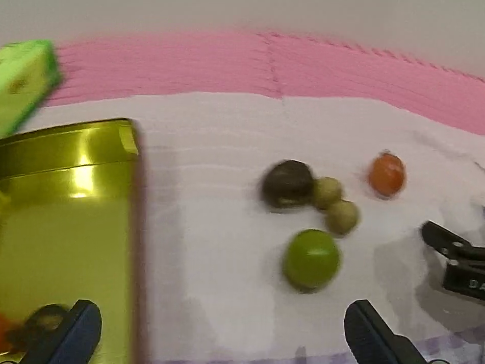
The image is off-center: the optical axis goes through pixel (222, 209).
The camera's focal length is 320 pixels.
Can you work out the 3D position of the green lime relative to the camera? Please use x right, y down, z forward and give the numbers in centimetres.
[5.4, 2.4, 17.9]
